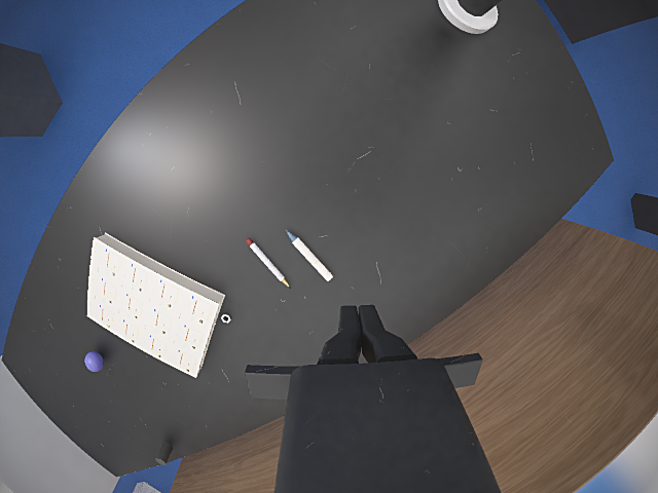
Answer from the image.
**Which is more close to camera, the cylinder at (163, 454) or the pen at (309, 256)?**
the pen

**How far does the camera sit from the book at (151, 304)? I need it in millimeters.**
approximately 354 mm

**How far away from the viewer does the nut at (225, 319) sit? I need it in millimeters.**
approximately 391 mm

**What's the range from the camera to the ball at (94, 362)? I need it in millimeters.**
approximately 381 mm

